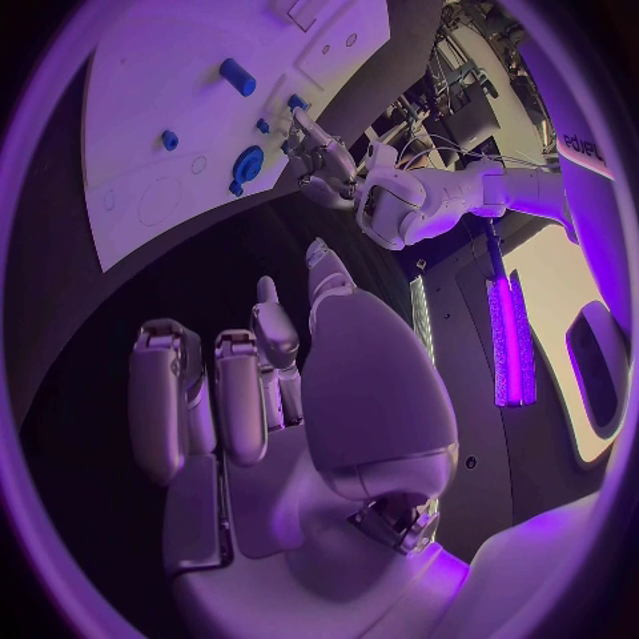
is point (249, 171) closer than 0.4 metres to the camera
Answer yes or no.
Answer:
yes
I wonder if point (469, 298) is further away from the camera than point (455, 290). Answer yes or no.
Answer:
no
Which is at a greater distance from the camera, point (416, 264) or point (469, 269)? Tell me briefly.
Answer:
Point (416, 264).
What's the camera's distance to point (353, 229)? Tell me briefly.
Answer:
1.73 metres from the camera.
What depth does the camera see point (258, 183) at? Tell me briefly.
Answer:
About 0.34 metres.
